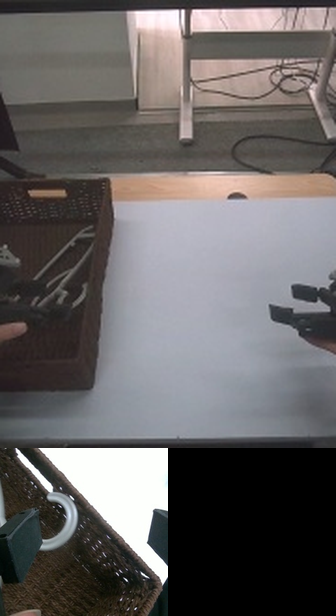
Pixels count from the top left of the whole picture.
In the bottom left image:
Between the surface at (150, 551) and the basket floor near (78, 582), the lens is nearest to the basket floor near (78, 582).
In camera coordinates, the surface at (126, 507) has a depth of 32.8 cm.
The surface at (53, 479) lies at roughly 16.6 cm from the camera.
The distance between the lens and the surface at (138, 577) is 15.6 cm.
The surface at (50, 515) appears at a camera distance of 22.7 cm.
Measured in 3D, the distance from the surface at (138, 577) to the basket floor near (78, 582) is 10.6 cm.
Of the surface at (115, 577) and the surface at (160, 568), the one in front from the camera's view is the surface at (115, 577).
